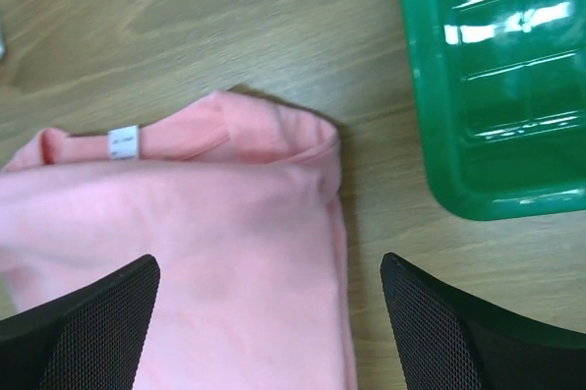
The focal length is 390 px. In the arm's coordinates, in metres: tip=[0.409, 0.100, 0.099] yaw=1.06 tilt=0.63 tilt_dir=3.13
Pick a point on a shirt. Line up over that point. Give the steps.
Shirt: pixel (211, 269)
Where the gripper would land: (304, 220)
Offset right in the image ≈ -0.054 m
Offset up in the image ≈ -0.035 m
Image right, in the arm's axes = (cos(yaw), sin(yaw)) = (cos(1.06), sin(1.06)) = (0.489, 0.872)
Image up, in the arm's axes = (-sin(yaw), cos(yaw)) = (-0.872, 0.489)
Move = offset right · image right + offset up · image up = -0.054 · (0.489, 0.872) + (-0.035) · (-0.872, 0.489) = (0.004, -0.064) m
New position = tip + move = (0.409, 0.100) + (0.004, -0.064) = (0.413, 0.036) m
Length of the move = √(0.004² + (-0.064)²) = 0.064 m
Lined up before the move (within 0.02 m)? 0.064 ≥ 0.02, so no
